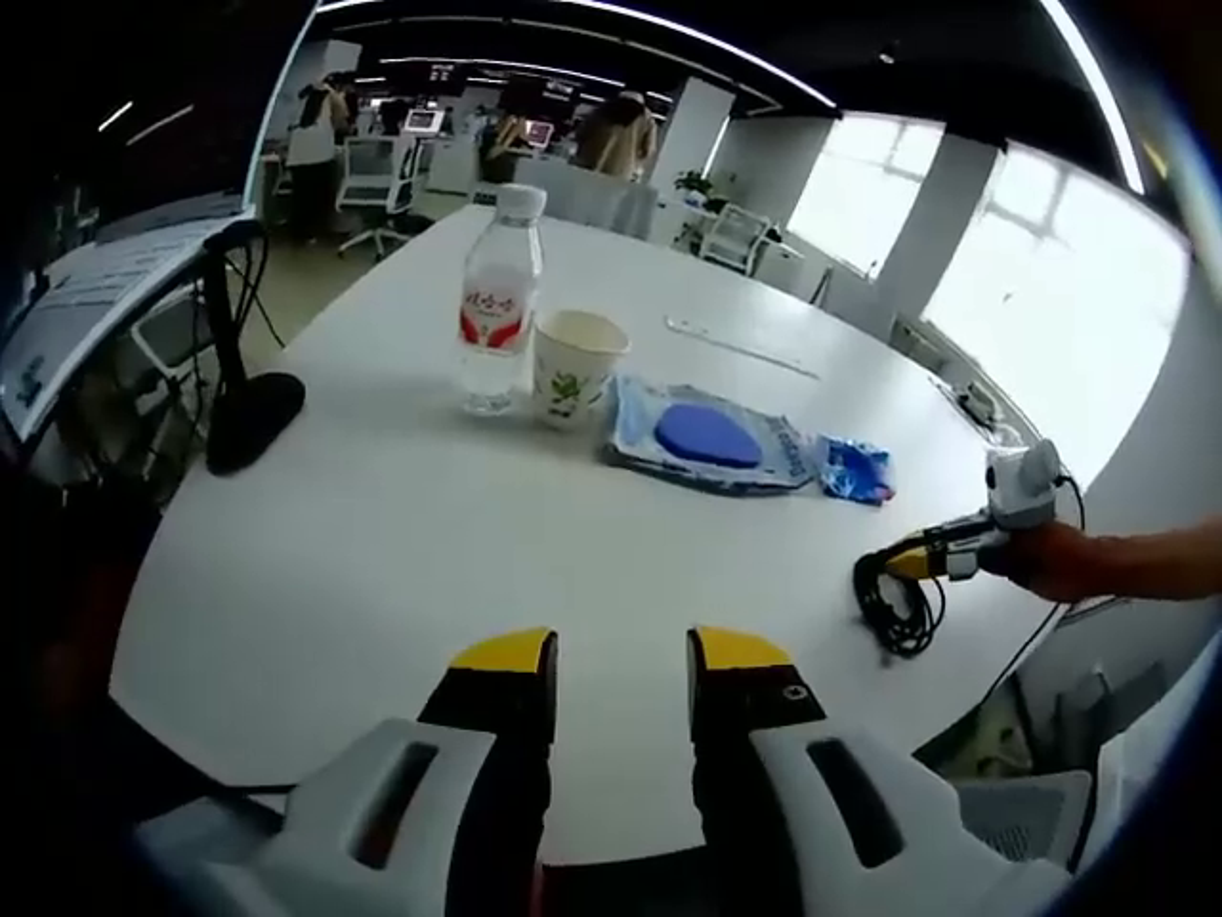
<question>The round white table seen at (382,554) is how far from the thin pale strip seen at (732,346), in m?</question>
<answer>about 0.544m</answer>
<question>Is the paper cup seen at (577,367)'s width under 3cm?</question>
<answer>no</answer>
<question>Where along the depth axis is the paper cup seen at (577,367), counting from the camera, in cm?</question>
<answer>about 27.9cm</answer>
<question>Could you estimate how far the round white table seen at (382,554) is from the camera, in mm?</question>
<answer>about 196mm</answer>
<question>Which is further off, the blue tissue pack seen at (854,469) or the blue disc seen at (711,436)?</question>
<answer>the blue tissue pack</answer>
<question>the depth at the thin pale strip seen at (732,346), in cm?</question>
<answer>about 58.8cm</answer>
